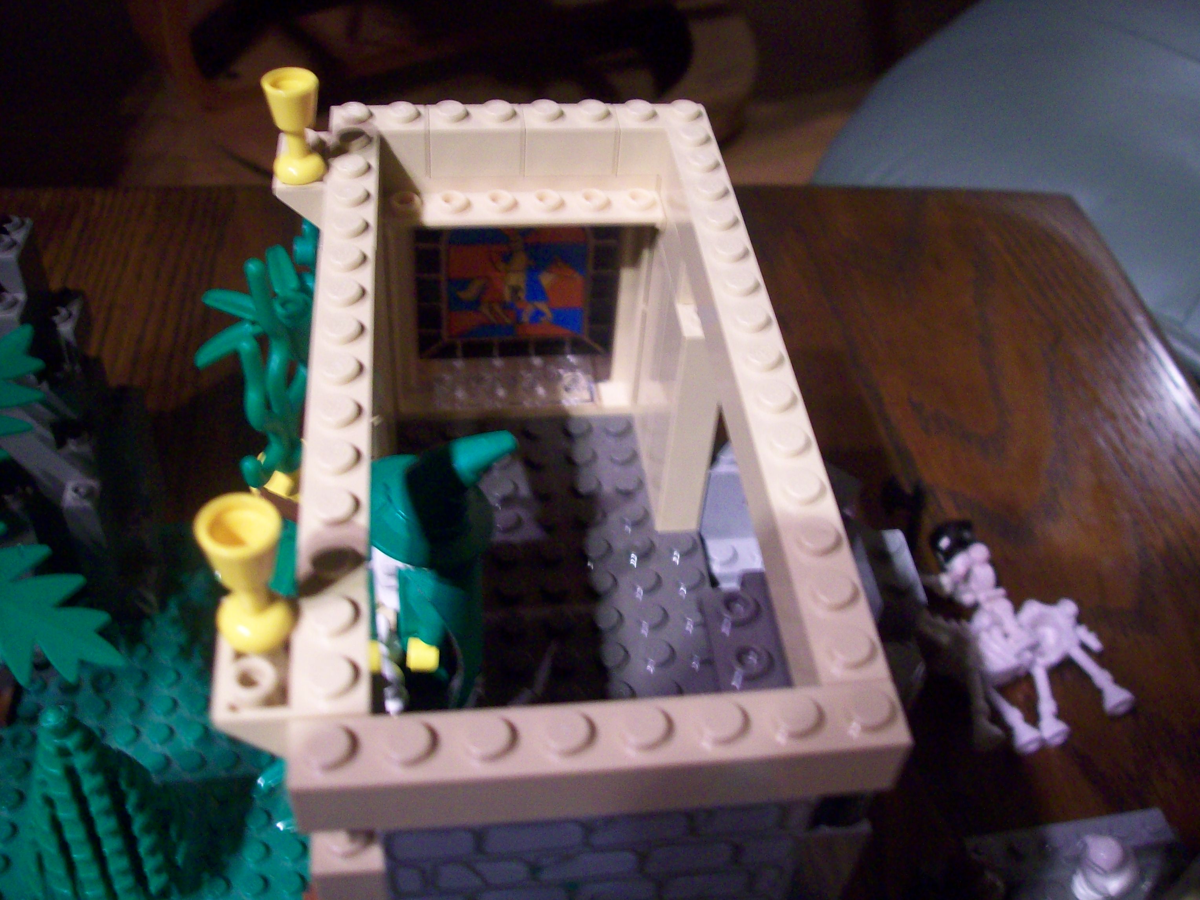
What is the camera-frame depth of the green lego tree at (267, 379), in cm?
23.3
